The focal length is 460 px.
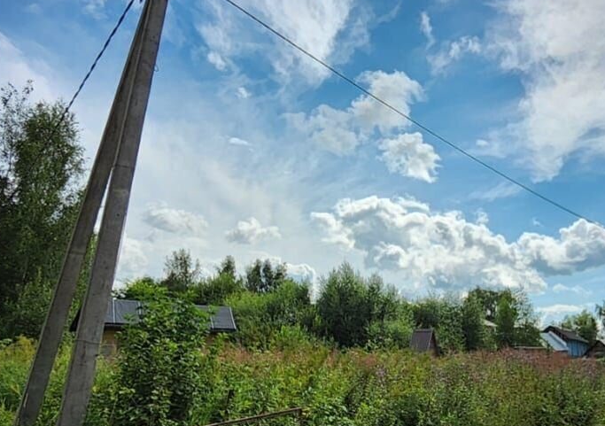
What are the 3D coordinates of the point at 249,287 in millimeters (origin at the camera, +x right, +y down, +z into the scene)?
(-4825, 7653, 47098)

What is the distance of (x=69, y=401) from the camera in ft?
13.2

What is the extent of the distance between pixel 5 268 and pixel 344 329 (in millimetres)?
14602

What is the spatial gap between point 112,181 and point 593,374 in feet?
31.2

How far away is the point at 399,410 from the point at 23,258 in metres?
20.1

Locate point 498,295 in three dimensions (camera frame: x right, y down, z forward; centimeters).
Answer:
(2322, 979, 5050)

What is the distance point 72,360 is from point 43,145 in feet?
66.6

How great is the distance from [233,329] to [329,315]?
246 inches

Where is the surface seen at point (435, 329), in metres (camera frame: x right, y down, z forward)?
(7.70, 6.66, 24.92)

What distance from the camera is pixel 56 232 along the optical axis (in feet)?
70.8

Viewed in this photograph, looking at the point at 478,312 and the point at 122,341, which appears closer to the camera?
the point at 122,341

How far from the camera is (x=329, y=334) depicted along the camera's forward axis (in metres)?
22.0

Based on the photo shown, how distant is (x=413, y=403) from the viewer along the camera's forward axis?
220 inches

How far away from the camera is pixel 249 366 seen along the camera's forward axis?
5.49 meters

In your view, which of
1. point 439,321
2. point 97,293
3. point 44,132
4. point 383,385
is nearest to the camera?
point 97,293

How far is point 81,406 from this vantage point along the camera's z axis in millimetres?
4061

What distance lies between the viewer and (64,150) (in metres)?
22.4

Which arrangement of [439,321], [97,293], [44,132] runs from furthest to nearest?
[439,321]
[44,132]
[97,293]

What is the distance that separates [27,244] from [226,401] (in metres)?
19.7

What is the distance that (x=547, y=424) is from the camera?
6.40 m

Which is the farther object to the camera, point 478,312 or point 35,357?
point 478,312

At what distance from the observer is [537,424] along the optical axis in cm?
638
